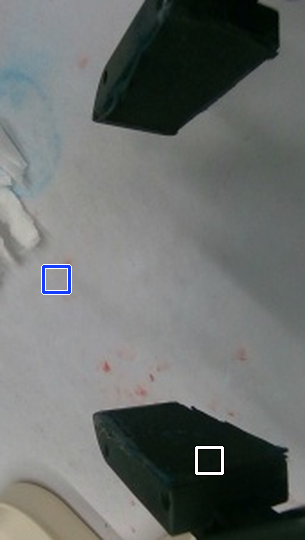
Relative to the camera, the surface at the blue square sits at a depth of 6.2 in.
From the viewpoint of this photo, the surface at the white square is 3.0 in away.
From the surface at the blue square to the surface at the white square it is 4.0 in.
